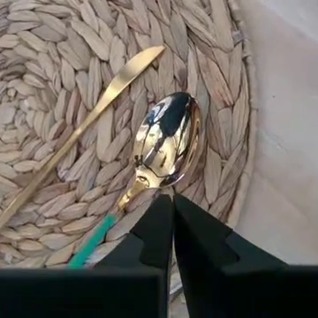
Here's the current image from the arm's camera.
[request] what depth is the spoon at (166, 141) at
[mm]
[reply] 161
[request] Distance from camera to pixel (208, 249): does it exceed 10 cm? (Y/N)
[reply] N
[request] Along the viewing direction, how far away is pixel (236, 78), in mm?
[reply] 185
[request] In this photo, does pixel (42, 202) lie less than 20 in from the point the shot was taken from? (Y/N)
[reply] Y
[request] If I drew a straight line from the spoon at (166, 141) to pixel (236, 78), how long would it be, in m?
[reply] 0.065
